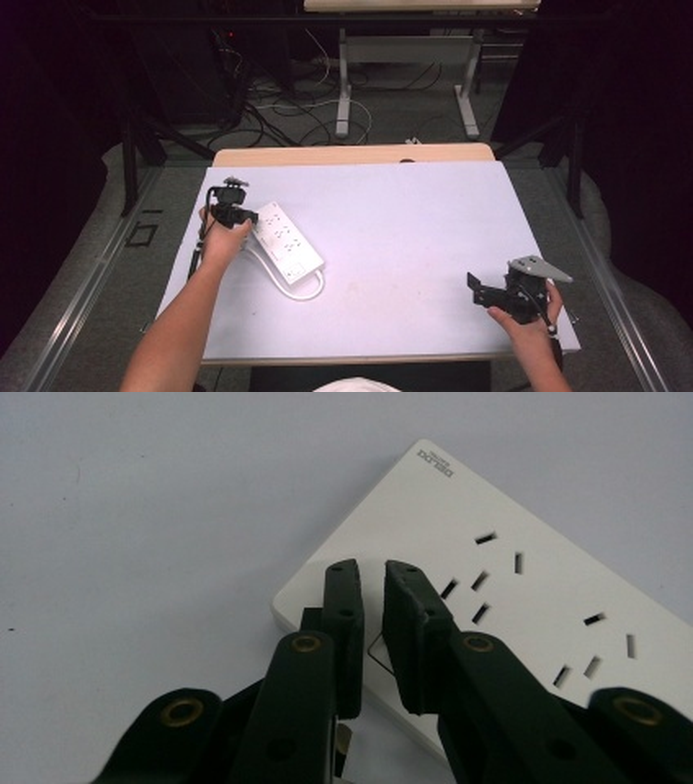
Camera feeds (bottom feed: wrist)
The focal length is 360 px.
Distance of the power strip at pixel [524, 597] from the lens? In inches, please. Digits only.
4.6

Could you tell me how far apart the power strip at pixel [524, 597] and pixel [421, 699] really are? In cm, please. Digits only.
6.1

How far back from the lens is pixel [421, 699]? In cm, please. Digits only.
7.7

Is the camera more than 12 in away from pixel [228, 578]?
no

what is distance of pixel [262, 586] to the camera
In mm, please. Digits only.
136

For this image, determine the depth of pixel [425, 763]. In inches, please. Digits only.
4.9

